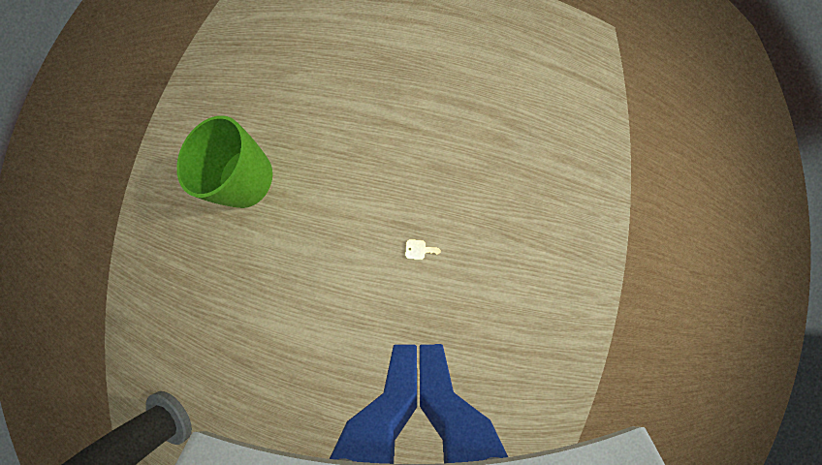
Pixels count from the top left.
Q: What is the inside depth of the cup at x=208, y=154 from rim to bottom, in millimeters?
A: 87 mm.
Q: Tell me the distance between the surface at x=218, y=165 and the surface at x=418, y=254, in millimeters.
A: 289 mm.
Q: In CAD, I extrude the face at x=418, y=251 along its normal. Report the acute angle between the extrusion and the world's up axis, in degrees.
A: 0°.
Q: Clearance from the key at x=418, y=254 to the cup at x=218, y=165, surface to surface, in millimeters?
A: 189 mm.
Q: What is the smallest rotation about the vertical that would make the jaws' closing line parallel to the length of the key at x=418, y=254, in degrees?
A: 5°.
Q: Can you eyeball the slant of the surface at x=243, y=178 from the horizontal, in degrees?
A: 88°.
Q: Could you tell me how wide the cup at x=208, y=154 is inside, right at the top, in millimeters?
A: 87 mm.
